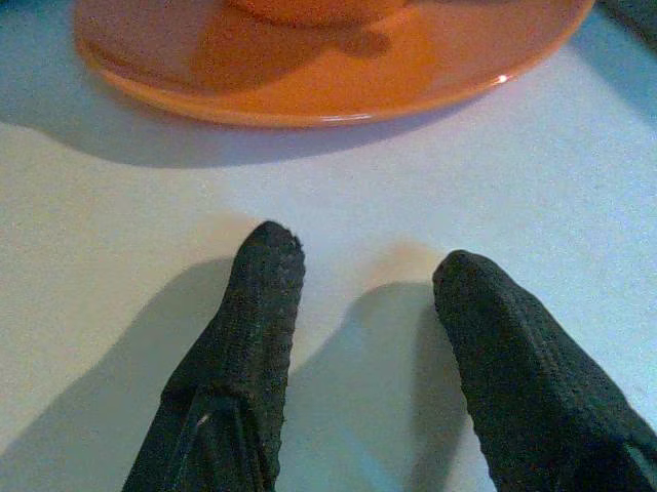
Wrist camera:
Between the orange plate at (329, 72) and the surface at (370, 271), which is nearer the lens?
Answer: surface at (370, 271)
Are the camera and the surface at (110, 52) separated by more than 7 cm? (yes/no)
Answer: yes
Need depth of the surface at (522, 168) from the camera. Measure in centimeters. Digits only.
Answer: 13.9
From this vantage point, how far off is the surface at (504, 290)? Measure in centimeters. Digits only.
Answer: 7.7
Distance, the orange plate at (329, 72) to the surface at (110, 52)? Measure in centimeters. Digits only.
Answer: 7.7
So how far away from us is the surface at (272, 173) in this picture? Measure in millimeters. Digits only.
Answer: 134
